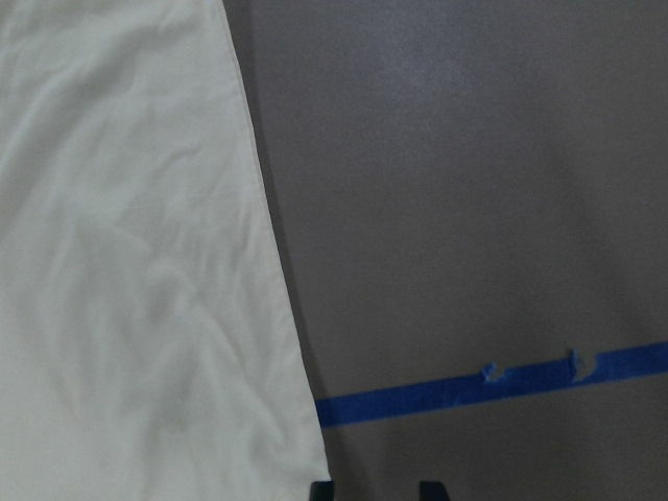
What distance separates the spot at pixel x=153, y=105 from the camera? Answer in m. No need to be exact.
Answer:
0.20 m
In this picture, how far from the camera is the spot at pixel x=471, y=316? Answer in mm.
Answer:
178 mm
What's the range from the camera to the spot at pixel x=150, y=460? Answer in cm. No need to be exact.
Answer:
17 cm
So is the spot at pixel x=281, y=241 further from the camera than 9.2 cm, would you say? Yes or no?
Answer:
yes
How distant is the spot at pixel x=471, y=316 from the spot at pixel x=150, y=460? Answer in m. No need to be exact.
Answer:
0.13 m
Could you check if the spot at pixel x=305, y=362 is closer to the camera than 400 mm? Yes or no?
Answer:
yes
